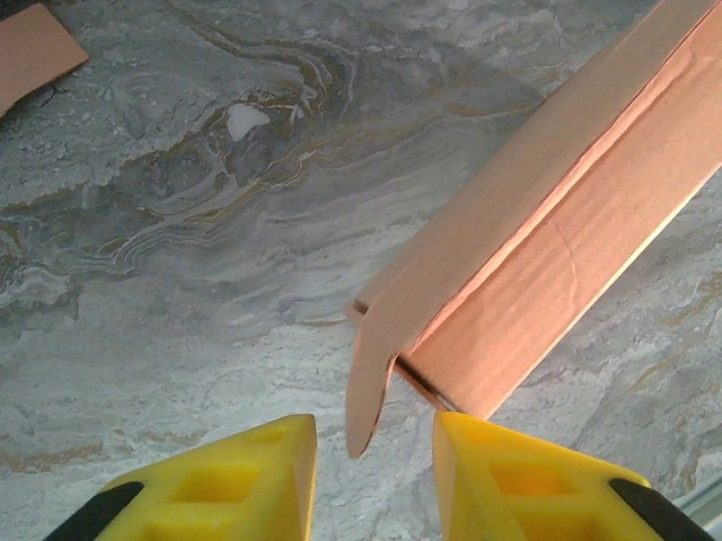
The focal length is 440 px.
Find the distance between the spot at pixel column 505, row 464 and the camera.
6.9 centimetres

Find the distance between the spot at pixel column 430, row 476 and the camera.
23.0 centimetres

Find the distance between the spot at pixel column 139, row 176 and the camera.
22.8 centimetres

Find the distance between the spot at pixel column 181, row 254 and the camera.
22.9 centimetres

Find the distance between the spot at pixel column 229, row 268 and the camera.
22.9 centimetres

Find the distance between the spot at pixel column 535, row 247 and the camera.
11.8 centimetres

